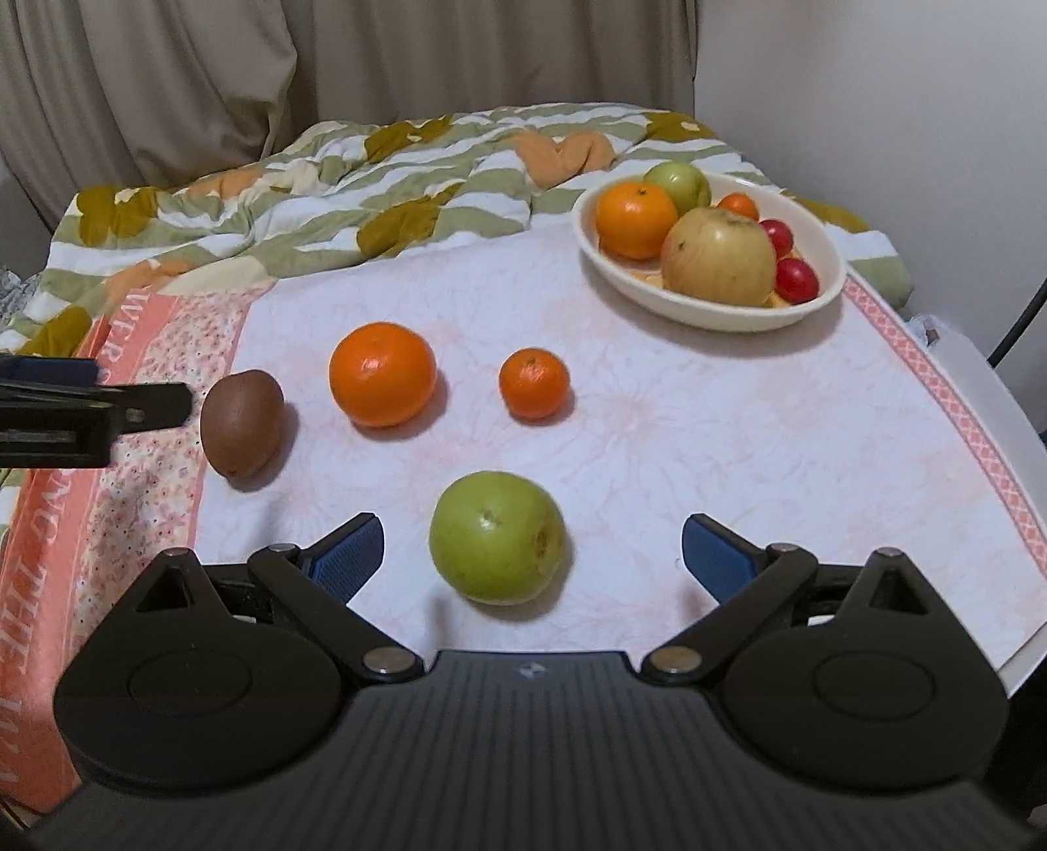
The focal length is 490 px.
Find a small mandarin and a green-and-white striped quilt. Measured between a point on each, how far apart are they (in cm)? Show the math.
Small mandarin: at (534, 383), depth ≈ 23.8 cm
Green-and-white striped quilt: at (275, 197), depth ≈ 80.7 cm
Gap in the image plane ≈ 63.6 cm
Depth gap = 80.7 - 23.8 = 56.9 cm
Straight-line distance = √(gap in the image plane² + depth gap²) = √(63.6² + 56.9²) = 85.3 cm
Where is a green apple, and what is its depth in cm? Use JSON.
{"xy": [498, 537], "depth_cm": 16.6}
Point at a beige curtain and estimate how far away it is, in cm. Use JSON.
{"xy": [328, 66], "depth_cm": 102.6}
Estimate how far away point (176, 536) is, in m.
0.216
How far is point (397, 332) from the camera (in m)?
0.245
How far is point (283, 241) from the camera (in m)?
0.745
